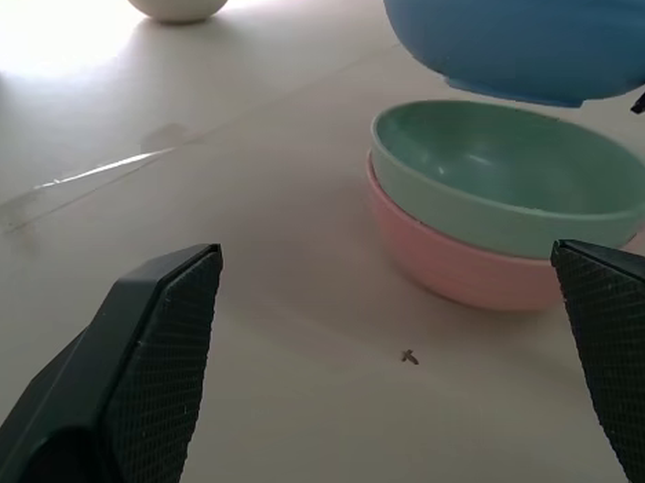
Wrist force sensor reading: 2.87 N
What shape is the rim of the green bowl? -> The rim of the green bowl is round.
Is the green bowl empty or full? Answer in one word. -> Empty
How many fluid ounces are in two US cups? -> 16 fluid ounces
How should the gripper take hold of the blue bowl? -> Grip it gently by the rim and keep it level so it doesn't knock the other bowls.
nearer the camera? the pink bowl at pixel 449,264 or the green bowl at pixel 505,163
Tell me briefly. -> The pink bowl is nearer the lens.
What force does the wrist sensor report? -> 2.87 N
